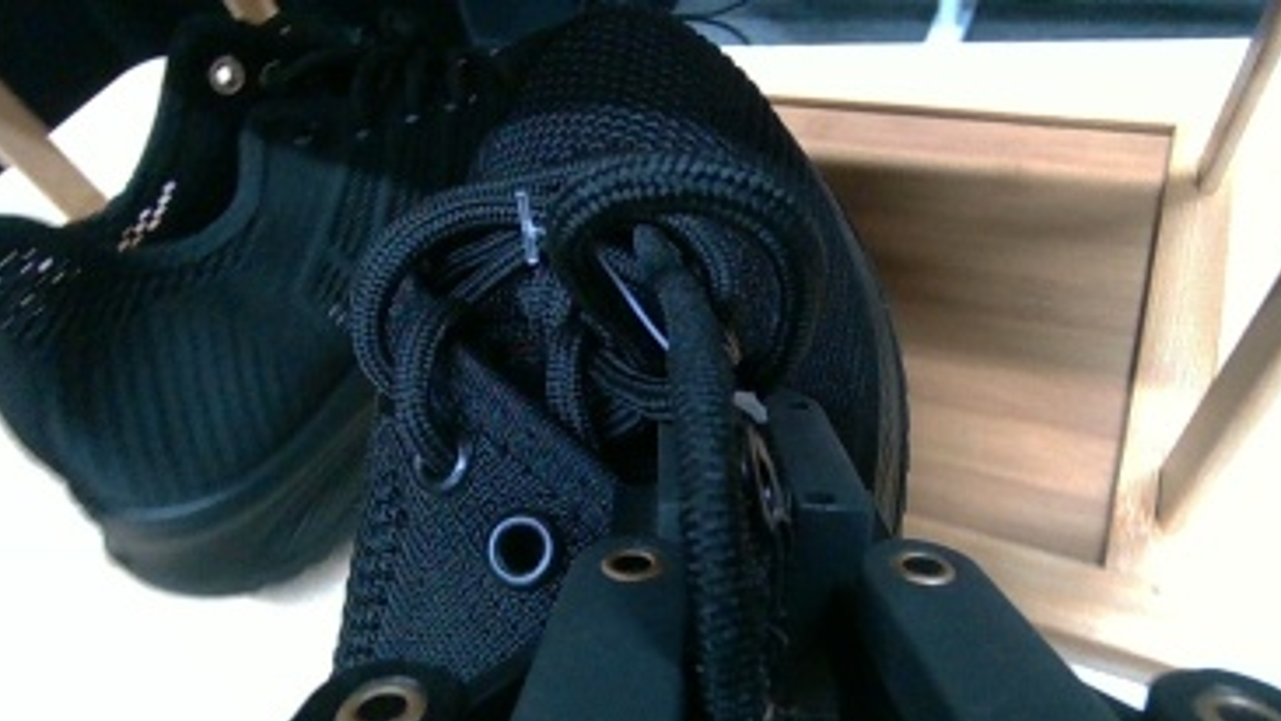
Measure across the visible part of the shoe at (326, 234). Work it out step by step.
True size: about 16.1 cm
Opposite edges: (46, 461), (479, 111)
Apparent size = sqrt((479 - 46)^2 + (461 - 111)^2) = 557 px
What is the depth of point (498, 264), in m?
0.113
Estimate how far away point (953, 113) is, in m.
0.310
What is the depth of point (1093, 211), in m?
0.264
